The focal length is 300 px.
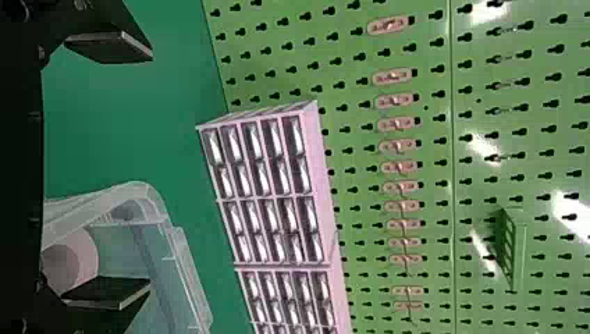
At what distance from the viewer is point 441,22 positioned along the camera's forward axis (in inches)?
22.56

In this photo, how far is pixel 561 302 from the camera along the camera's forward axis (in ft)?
2.33

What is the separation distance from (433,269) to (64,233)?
2.556ft

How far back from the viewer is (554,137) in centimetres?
59.4

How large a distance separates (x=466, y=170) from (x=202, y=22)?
0.67 m

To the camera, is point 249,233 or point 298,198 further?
point 249,233

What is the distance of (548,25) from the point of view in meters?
0.54

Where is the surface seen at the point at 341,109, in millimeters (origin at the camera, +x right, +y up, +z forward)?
(108, 137, 689)

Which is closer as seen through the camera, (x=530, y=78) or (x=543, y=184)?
(x=530, y=78)

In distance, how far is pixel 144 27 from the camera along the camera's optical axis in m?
0.49

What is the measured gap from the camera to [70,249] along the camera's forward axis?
0.29m

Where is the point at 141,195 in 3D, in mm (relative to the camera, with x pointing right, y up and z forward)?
(-141, -24, 276)

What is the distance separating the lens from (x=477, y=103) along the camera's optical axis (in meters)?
0.61

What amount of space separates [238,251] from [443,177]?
19.36 inches

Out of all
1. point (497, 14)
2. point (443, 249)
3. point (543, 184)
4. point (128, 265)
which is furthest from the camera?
point (443, 249)

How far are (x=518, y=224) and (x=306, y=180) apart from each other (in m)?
0.44

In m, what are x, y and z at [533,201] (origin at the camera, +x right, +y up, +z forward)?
(0.518, -0.070, 0.645)

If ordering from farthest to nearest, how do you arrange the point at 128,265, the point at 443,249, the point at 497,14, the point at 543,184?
1. the point at 443,249
2. the point at 543,184
3. the point at 497,14
4. the point at 128,265

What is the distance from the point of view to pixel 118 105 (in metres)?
0.43

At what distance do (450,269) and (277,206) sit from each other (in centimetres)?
47.5

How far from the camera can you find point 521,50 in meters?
0.56

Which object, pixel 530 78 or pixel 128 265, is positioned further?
pixel 530 78

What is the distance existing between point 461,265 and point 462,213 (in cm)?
14.3
